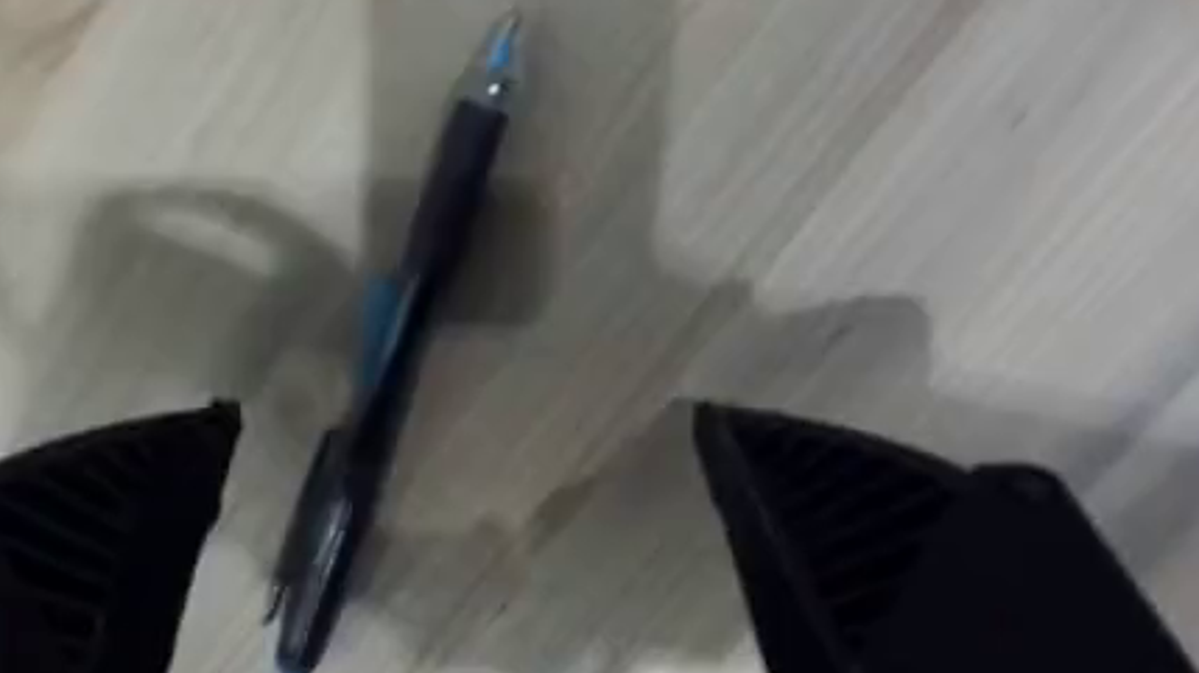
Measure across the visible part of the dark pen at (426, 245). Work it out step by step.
True size ≈ 14.8 cm
Opposite edges: (278, 666), (508, 16)
Size in pixels = √((508 - 278)² + (666 - 16)²) = 689 px
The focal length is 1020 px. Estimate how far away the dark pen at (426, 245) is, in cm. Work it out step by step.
Depth = focal length × true size / size in pixels = 1020 × 14.8 / 689 = 21.9 cm
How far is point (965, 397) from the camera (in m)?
0.219
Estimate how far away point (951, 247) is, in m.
0.210
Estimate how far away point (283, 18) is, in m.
0.198
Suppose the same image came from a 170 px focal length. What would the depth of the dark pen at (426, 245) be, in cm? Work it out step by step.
Depth = focal length × true size / size in pixels = 170 × 14.8 / 689 = 3.7 cm
